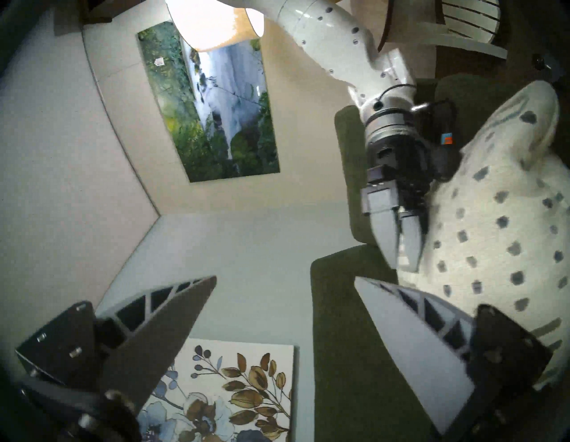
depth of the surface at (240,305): 1.23m
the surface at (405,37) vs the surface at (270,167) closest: the surface at (405,37)
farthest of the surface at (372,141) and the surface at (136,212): the surface at (136,212)
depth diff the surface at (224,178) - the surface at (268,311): 0.64m
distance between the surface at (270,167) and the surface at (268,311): 1.09m
